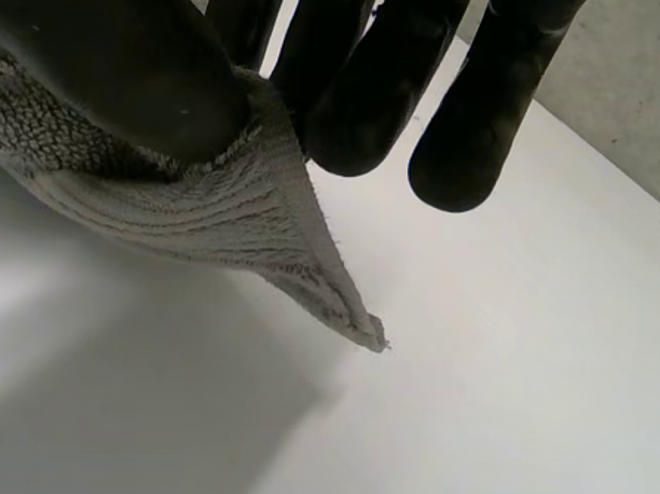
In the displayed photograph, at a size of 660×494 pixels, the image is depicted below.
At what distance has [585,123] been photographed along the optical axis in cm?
63.4

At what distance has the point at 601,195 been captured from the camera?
57.2 centimetres

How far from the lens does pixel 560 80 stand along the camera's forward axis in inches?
24.65

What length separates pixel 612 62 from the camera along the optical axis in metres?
0.599

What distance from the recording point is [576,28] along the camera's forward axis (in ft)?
1.962

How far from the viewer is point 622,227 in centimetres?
54.5

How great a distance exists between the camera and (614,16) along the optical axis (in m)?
0.581
